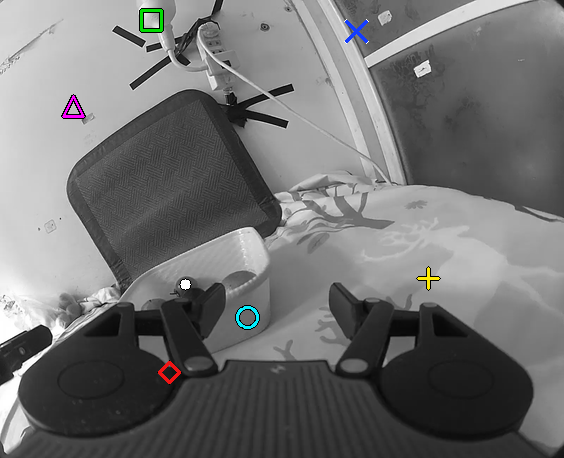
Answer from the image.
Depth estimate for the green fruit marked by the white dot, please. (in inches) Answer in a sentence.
From the viewpoint of this photo, the green fruit marked by the white dot is 11.7 inches away.

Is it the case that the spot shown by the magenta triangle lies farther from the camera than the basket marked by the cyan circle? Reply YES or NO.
YES

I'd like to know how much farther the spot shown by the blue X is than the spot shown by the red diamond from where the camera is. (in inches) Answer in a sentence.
Depth-wise, the spot shown by the blue X exceeds the spot shown by the red diamond by 13.7 inches.

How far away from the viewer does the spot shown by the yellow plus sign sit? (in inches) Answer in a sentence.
Judging by eye, the spot shown by the yellow plus sign is 6.8 inches from the camera.

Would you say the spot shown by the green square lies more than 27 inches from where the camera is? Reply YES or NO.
NO

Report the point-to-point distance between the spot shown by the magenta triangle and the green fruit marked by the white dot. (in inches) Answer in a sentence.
The straight-line distance between the spot shown by the magenta triangle and the green fruit marked by the white dot is 19.0 inches.

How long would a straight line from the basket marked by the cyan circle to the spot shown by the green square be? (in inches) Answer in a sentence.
The actual distance between the basket marked by the cyan circle and the spot shown by the green square is close to 20.7 inches.

